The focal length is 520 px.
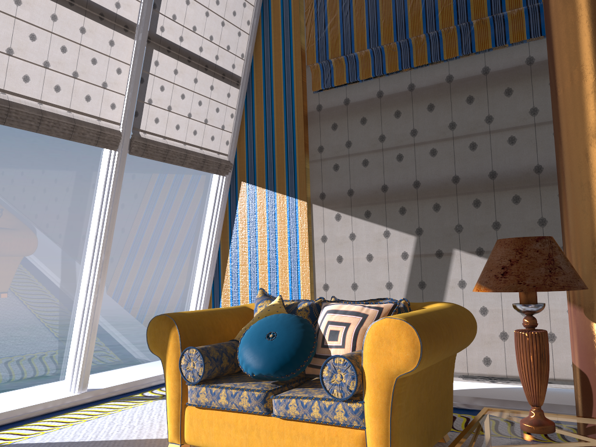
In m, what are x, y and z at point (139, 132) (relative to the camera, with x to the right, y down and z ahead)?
(-1.50, -0.85, 4.58)

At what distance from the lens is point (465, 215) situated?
174 inches

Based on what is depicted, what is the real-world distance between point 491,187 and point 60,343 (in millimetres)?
26137

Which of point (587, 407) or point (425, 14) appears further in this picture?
point (425, 14)

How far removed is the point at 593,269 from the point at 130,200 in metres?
28.2

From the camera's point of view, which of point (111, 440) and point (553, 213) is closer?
point (111, 440)

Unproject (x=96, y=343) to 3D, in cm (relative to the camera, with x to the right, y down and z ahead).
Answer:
(-1101, 595, 2678)

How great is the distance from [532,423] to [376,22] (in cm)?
382

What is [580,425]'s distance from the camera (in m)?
8.67

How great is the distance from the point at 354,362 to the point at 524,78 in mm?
2987

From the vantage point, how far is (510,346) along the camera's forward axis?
4.17m

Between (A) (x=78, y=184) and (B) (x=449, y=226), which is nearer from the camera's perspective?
(B) (x=449, y=226)

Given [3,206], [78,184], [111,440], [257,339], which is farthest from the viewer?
[78,184]

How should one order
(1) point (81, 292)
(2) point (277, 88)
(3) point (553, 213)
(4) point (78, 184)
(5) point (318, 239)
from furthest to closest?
(4) point (78, 184), (1) point (81, 292), (2) point (277, 88), (5) point (318, 239), (3) point (553, 213)

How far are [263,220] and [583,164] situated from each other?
3520mm

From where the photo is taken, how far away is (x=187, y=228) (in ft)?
99.4

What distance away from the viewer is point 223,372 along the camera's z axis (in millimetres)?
3140

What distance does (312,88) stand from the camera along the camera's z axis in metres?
5.19

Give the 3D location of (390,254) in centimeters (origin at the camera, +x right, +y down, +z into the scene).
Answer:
(75, 23, 473)

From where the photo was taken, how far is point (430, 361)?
2.48 meters

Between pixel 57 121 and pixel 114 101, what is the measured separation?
57cm

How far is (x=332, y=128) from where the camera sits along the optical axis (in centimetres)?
513

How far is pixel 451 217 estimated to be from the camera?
447 cm
